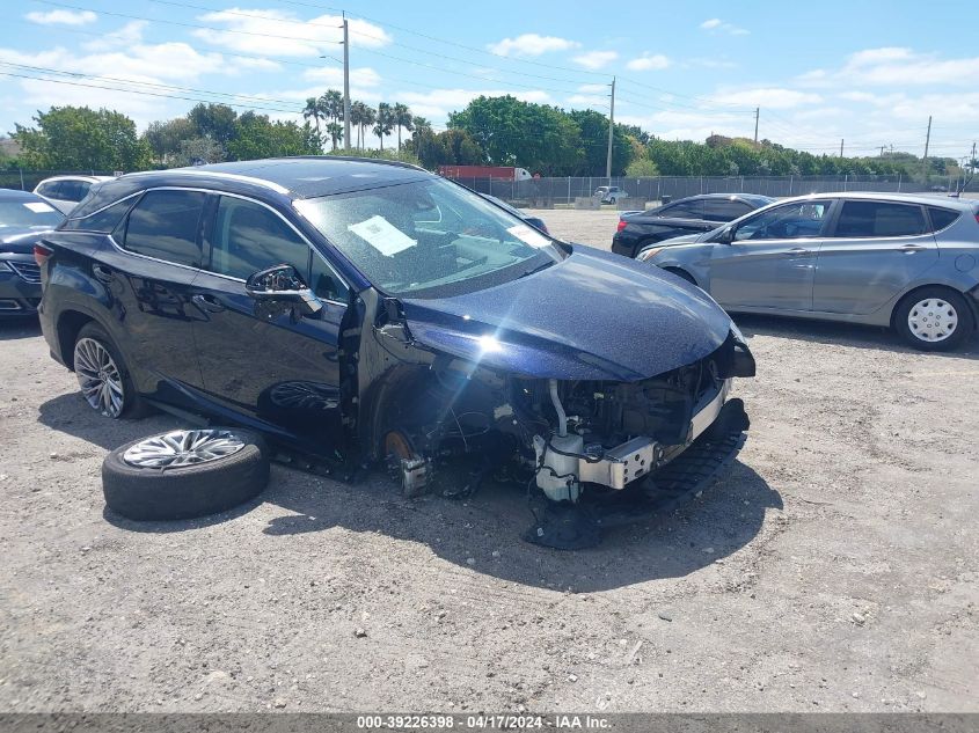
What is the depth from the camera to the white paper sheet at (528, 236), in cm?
542.2
